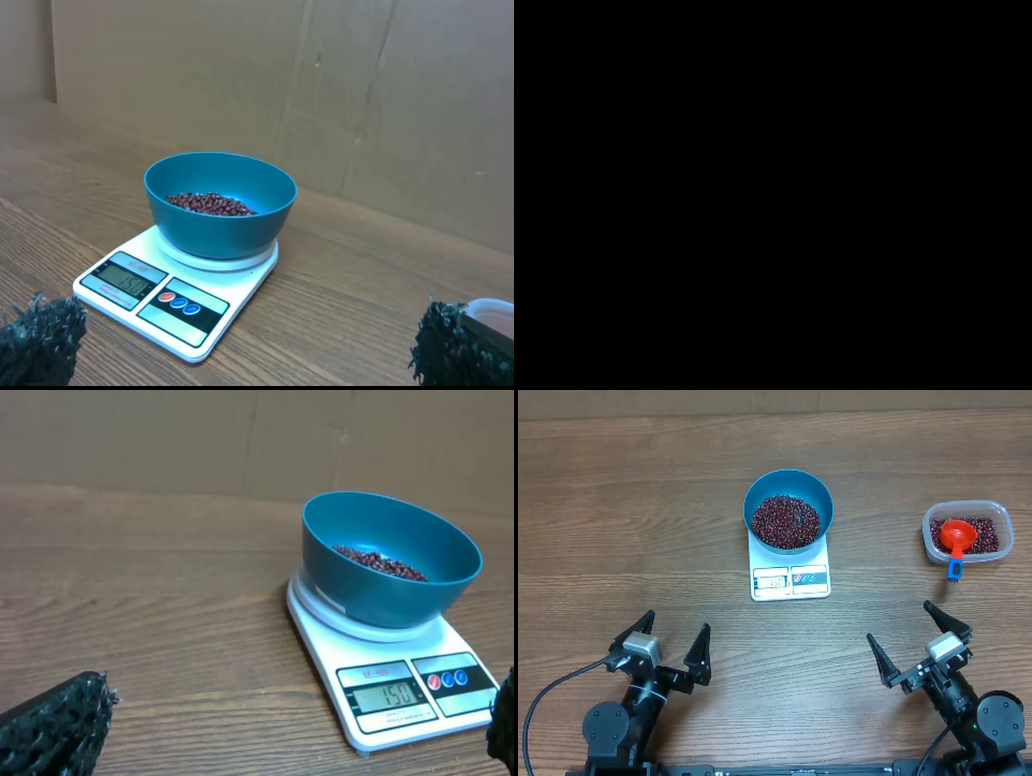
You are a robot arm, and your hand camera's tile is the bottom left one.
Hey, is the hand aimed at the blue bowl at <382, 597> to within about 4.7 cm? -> No.
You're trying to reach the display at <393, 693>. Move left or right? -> right
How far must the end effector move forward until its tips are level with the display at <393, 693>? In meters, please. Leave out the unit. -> 0.166
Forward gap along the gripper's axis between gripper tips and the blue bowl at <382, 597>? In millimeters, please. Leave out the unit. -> 197
